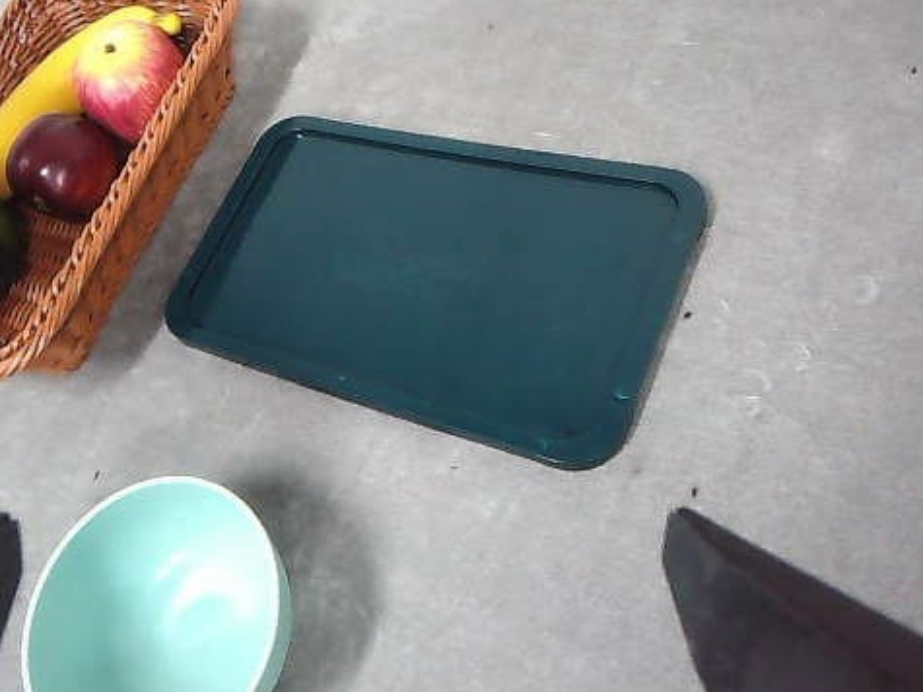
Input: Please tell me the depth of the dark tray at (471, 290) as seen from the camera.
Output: Approx. 44.7 cm.
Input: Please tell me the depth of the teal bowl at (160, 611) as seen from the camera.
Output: Approx. 42.4 cm.
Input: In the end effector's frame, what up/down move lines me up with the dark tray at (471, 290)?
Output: Down 7.2 cm.
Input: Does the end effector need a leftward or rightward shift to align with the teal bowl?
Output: Left.
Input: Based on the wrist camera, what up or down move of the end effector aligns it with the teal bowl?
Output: Down 20.9 cm.
